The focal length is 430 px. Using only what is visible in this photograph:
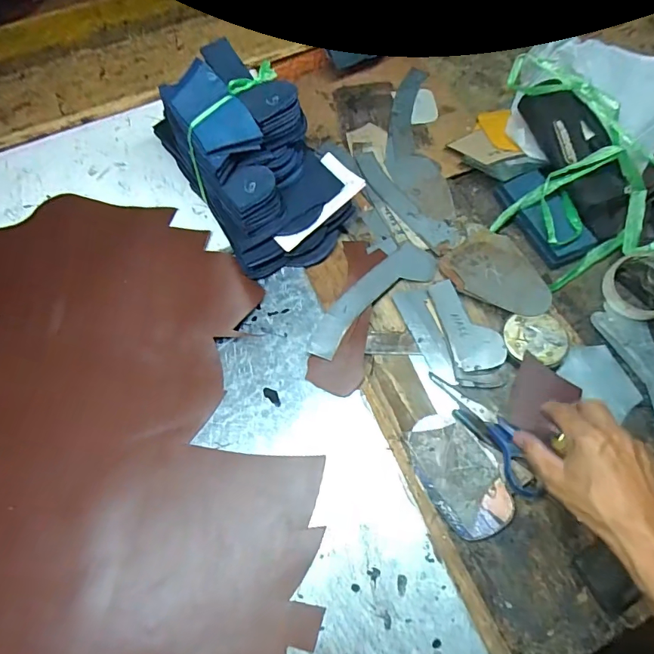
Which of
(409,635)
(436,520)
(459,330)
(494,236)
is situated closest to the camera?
(409,635)

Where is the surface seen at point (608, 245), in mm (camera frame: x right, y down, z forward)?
(389, -112, 594)

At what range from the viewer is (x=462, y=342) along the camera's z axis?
1.760 ft

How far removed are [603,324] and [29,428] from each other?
720mm

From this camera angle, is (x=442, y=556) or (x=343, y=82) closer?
(x=442, y=556)

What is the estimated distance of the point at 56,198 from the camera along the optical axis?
63.5 cm

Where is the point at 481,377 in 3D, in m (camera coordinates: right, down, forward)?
(0.186, 0.061, 0.518)

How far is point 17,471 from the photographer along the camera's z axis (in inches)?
18.99

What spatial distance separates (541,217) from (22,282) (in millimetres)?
705

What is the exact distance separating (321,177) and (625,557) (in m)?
0.492

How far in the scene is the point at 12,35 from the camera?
0.748m

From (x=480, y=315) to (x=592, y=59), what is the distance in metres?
0.455

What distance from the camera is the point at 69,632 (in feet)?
1.338

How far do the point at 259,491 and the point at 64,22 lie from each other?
0.859 meters

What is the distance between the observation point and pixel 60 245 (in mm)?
601

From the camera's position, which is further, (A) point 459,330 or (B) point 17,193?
(B) point 17,193

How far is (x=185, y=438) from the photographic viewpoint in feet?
1.617

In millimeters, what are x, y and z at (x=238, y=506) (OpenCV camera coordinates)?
(-94, 191, 457)

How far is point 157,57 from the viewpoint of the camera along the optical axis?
0.709 m

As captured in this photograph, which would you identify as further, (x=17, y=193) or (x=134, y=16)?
(x=134, y=16)

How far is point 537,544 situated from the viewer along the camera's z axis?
443mm

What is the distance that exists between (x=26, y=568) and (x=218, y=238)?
1.407 feet

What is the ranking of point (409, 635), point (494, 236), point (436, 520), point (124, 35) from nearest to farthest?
point (409, 635)
point (436, 520)
point (494, 236)
point (124, 35)
